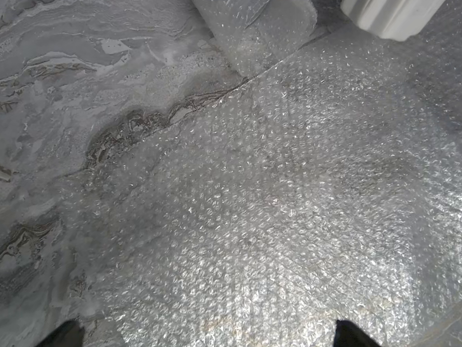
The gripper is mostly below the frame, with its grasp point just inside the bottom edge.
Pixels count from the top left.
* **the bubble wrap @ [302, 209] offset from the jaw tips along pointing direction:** 7.2 in
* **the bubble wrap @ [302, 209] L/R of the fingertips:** right
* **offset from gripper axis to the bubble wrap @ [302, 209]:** right 3.9 in, down 2.1 in
